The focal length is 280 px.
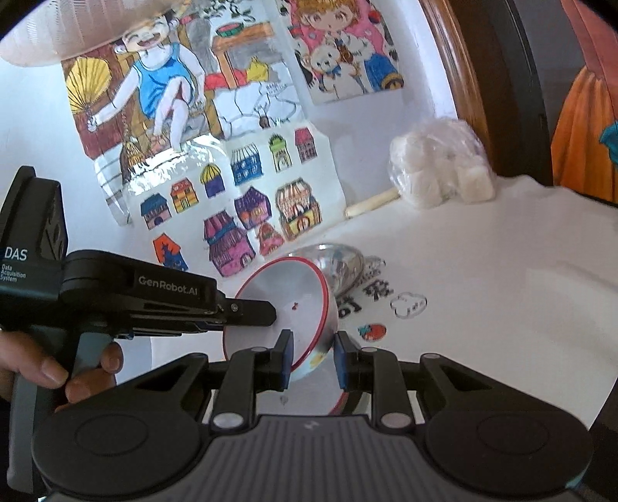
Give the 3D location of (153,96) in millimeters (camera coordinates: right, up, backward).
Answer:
(-244, 262, -329)

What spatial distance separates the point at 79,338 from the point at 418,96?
2.376 feet

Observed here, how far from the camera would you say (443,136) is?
0.42m

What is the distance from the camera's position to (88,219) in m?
0.34

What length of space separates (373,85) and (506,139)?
0.37 metres

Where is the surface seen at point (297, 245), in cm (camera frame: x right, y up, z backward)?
(-2.7, 4.1, -51.4)

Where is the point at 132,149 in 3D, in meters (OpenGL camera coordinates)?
(-0.273, 0.179, -0.344)

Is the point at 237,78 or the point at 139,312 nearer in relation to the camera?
the point at 139,312

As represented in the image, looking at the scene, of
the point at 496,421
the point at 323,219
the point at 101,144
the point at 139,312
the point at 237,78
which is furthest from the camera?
the point at 323,219

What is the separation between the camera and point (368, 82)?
0.49 metres

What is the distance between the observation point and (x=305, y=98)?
44.4cm

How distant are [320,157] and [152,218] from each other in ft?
1.01

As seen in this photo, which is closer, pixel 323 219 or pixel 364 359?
pixel 364 359

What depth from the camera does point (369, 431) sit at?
5.2 cm

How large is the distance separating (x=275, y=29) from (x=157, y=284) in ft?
1.64

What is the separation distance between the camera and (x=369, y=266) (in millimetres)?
391

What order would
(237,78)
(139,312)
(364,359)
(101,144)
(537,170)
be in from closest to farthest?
(364,359)
(139,312)
(101,144)
(237,78)
(537,170)

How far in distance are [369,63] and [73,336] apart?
634mm

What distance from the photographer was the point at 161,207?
15.52 inches

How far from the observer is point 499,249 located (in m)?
0.32

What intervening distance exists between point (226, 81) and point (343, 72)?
0.23 meters

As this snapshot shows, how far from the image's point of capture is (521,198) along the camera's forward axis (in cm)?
40.3

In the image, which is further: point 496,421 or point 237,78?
point 237,78
